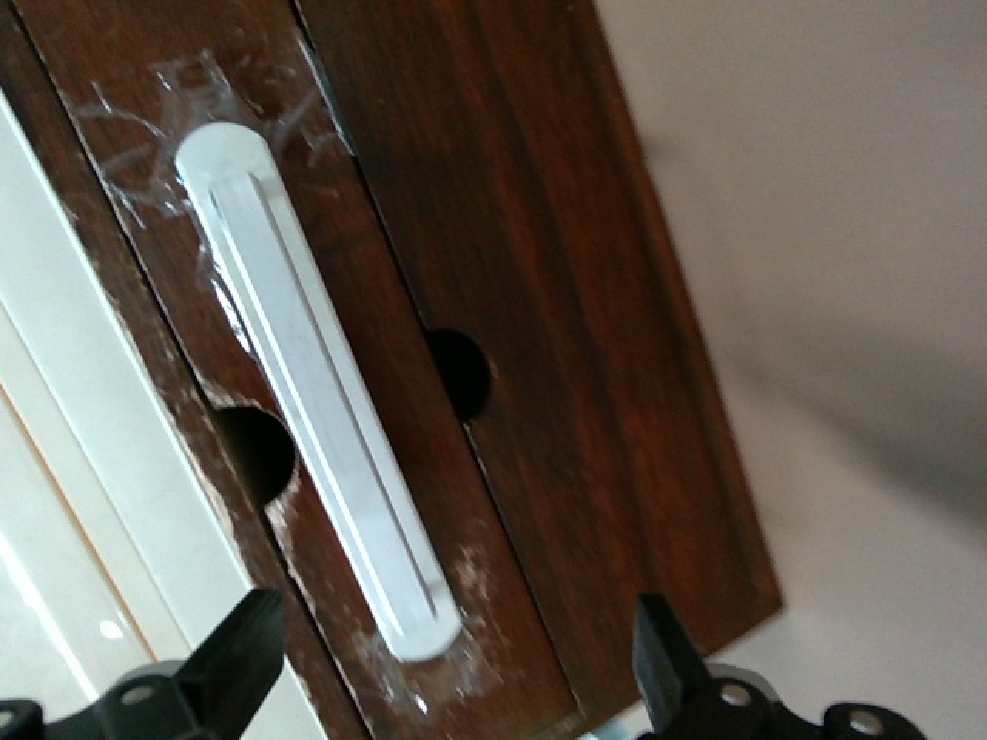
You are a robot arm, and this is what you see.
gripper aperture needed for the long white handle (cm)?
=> 3 centimetres
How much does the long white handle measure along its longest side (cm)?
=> 21 centimetres
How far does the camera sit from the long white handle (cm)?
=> 21 centimetres
